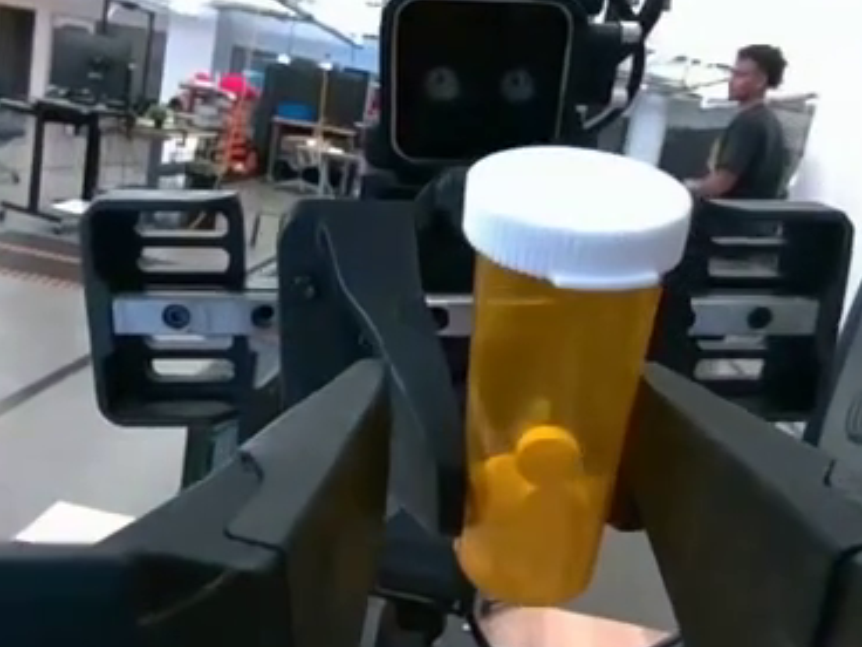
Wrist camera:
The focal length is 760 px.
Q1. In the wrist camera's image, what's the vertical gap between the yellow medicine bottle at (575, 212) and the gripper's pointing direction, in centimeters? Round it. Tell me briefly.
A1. 3cm up relative to the gripper axis.

